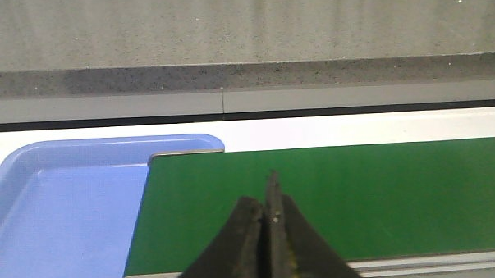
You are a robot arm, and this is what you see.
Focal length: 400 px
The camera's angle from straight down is 54°.
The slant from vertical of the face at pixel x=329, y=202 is 89°.
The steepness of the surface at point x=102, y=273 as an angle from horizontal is 2°.
